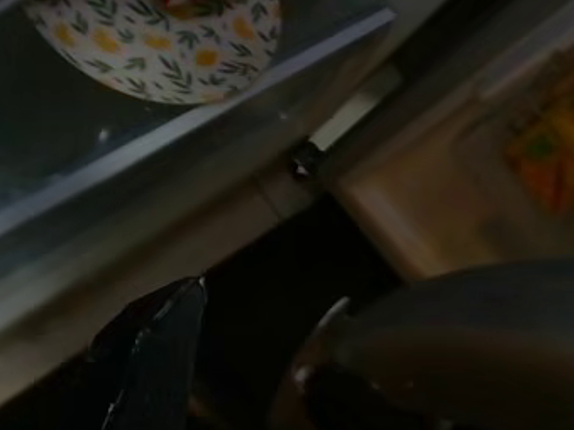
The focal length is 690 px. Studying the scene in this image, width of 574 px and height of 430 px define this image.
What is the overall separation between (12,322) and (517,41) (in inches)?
16.42

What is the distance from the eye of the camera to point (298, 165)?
2.376ft

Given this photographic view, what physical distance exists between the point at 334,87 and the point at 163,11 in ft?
0.740

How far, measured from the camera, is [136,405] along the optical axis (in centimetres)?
8.1

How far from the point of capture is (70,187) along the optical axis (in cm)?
37.9

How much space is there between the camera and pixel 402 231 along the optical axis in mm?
672

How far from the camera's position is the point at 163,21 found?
425 millimetres

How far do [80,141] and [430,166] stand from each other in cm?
30.4

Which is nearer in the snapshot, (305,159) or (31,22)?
(31,22)

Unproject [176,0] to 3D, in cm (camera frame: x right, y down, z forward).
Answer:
(-6.3, -12.5, 41.5)

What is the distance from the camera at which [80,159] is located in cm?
38.8

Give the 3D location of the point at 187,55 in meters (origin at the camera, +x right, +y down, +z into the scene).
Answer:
(-0.059, -0.096, 0.426)

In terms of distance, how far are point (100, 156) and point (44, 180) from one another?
31mm

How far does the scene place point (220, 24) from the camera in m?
0.444

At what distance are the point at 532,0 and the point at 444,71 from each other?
0.095 metres

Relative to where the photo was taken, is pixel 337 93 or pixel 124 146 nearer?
pixel 124 146

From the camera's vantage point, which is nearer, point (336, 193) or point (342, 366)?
point (342, 366)

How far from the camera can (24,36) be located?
0.391m

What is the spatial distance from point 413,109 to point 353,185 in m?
0.144

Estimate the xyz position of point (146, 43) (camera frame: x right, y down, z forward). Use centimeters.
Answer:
(-8.1, -10.0, 41.7)

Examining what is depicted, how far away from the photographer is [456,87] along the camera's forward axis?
506mm
